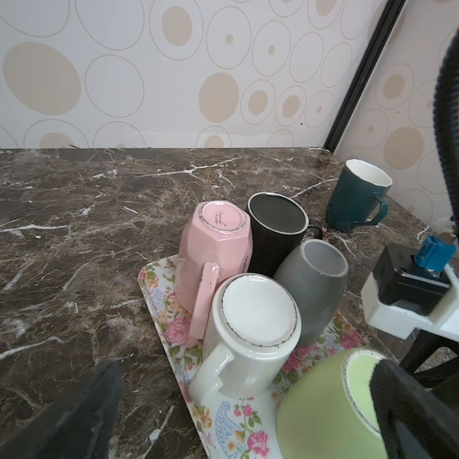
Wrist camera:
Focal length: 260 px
Out of the pink mug @ (215, 246) and the white mug @ (254, 326), the one positioned farther from the gripper's fingertips is the pink mug.
For the grey mug @ (313, 271) and the black mug @ (279, 218), the object farther from the fingertips of the gripper is the black mug.
Best lateral move for the gripper to line up with the dark teal mug @ (363, 182): right.
the depth move for the pink mug @ (215, 246) to reach the dark teal mug @ (363, 182), relative to the camera, is farther
For the grey mug @ (313, 271) versus the dark teal mug @ (363, 182) in the camera frame, the vertical direction is down.
